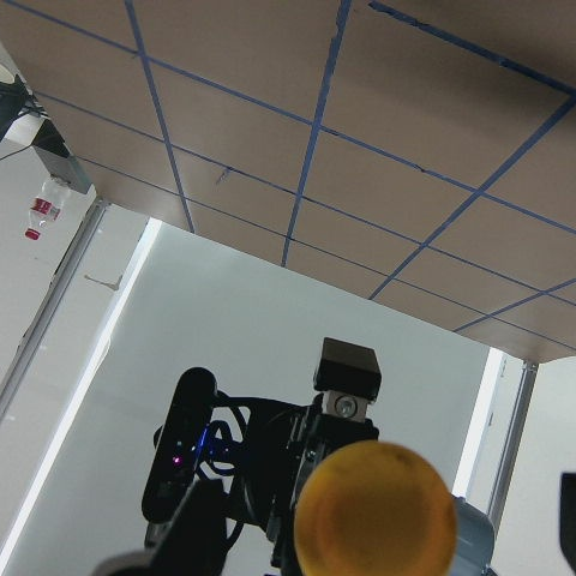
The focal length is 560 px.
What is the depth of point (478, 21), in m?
0.494
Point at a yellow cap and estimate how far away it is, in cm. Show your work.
Location: (376, 510)
Edge pixels: (297, 508), (453, 508)
Size in pixels = 453 − 297 = 156 px
Actual size ≈ 3.7 cm
Distance from the camera = focal length × actual size ÷ size in pixels = 560 × 3.7 ÷ 156 = 13.3 cm
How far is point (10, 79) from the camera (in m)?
0.943
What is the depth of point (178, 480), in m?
0.304
